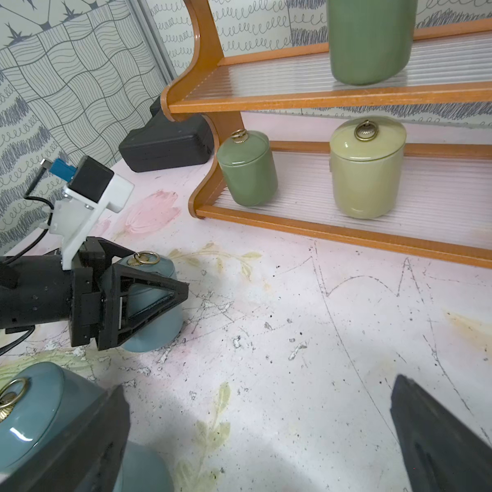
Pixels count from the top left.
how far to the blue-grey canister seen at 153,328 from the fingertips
It measures 22.8 centimeters.

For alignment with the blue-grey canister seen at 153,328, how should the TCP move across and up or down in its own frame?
It's 11.2 centimeters to the left and 12.0 centimeters down in the gripper's frame.

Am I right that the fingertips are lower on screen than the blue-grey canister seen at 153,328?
Yes.

